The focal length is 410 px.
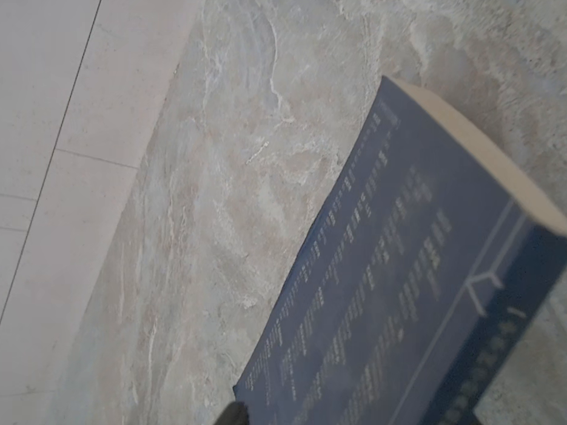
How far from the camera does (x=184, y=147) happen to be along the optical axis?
375 mm

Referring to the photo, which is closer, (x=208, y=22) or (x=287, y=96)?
(x=287, y=96)

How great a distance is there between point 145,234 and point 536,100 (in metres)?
0.364

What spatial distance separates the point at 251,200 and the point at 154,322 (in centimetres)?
15.6

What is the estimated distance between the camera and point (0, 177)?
439mm

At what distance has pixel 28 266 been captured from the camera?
49.9 centimetres

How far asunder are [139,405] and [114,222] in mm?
205

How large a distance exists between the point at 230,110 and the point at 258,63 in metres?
0.043

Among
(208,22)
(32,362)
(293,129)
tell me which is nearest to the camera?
(293,129)

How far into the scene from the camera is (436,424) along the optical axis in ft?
0.213

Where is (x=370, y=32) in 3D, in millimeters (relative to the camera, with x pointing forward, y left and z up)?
(208, -47, 90)

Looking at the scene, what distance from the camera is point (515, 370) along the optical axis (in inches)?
5.26

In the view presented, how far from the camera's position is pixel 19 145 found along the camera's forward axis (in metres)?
0.429

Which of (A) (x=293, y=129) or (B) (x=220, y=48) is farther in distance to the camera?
(B) (x=220, y=48)

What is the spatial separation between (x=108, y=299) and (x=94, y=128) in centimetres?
16.8

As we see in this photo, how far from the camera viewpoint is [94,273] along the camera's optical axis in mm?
532

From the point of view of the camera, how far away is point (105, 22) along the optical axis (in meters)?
0.396

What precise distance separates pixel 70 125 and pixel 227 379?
11.66 inches

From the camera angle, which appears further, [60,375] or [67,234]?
[60,375]

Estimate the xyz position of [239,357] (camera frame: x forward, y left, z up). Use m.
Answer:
(0.268, 0.025, -0.083)

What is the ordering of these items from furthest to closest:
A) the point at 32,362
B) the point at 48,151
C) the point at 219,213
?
the point at 32,362
the point at 48,151
the point at 219,213

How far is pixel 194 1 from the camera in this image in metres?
0.413

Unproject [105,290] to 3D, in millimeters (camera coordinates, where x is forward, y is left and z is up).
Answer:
(486, 187, -76)
